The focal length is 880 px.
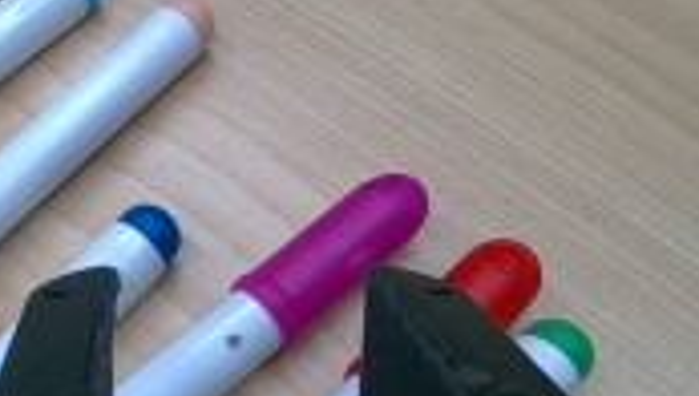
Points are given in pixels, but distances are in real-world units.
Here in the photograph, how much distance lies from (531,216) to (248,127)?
0.068 meters

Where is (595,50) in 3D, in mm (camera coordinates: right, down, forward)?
(60, -37, 245)

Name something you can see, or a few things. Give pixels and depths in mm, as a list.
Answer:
- magenta-capped marker (280,309): 177 mm

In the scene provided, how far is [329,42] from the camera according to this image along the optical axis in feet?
0.761

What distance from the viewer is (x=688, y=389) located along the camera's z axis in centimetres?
19.7

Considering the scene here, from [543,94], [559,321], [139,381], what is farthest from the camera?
[543,94]

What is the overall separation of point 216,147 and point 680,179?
0.109 meters

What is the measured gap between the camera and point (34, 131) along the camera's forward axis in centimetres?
18.8

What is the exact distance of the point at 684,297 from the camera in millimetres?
209

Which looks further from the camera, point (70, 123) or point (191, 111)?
point (191, 111)

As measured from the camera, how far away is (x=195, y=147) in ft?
0.682

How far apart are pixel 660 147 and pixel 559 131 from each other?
0.024 meters

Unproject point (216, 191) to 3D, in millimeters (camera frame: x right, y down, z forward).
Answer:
(-31, -1, 202)

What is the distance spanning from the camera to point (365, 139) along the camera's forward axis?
21.7 cm

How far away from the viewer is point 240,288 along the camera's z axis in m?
0.178

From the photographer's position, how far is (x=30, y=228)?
7.41 inches

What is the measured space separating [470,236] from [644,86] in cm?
6.6

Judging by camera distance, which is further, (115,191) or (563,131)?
(563,131)
